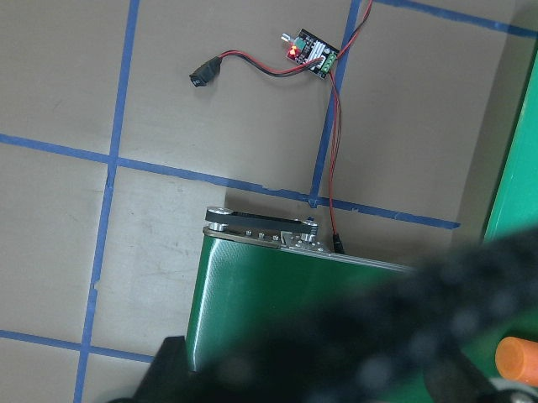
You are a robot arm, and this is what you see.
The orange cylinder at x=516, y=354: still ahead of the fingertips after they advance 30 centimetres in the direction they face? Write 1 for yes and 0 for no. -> 0
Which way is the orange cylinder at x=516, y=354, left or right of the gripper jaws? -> Right
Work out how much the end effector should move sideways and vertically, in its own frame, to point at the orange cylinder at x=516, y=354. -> Right 23.7 centimetres, then down 12.4 centimetres
